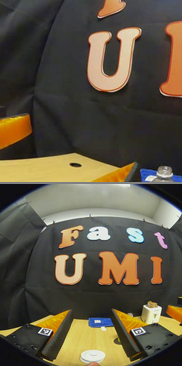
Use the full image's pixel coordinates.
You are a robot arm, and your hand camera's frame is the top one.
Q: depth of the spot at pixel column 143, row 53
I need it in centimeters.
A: 69.7
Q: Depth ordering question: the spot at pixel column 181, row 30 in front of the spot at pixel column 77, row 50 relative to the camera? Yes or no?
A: yes
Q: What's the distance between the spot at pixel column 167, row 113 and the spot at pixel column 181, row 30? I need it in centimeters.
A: 34.8
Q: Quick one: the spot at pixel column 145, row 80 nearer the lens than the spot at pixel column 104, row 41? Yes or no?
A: yes
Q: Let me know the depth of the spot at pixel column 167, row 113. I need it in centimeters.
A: 59.3
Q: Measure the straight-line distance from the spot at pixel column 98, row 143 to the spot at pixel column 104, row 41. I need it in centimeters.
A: 50.6
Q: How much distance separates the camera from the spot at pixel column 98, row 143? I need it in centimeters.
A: 80.3
